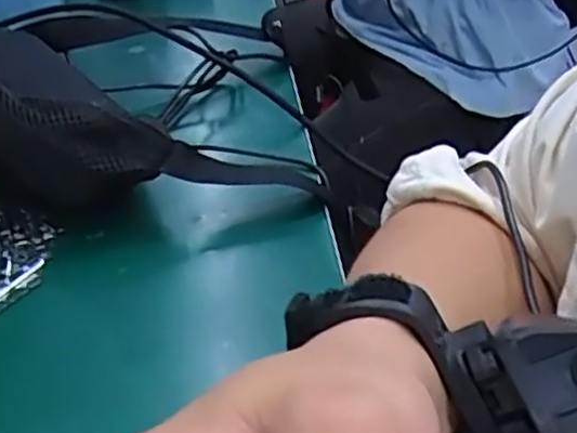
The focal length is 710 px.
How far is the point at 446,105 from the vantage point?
873 millimetres

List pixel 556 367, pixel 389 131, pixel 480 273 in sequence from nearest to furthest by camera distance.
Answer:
pixel 556 367, pixel 480 273, pixel 389 131

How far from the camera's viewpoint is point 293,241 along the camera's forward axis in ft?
1.453

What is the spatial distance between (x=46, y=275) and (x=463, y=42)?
0.591 meters

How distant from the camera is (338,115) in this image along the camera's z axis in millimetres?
820

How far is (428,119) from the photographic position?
867 mm

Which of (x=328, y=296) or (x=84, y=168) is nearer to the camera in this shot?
(x=328, y=296)

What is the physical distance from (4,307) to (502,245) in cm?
26.8

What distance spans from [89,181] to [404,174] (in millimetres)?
182

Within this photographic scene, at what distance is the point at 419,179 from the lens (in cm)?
34.8

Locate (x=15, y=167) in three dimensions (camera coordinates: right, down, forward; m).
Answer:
(-0.165, -0.030, 0.421)

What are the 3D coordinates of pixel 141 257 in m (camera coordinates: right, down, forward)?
(-0.089, 0.024, 0.425)

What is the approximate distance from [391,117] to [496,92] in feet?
0.384

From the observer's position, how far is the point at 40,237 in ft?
1.440

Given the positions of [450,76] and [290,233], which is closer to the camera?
[290,233]

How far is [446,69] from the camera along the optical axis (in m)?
0.854

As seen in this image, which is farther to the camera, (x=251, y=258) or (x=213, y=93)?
(x=213, y=93)

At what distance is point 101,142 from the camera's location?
1.354 feet

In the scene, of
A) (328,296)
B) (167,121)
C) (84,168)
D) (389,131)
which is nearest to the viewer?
(328,296)

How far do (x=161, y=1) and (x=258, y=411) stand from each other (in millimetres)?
650

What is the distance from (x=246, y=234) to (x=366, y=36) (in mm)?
551

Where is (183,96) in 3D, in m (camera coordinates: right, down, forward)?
(-0.082, -0.092, 0.559)

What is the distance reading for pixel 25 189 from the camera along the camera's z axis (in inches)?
16.95
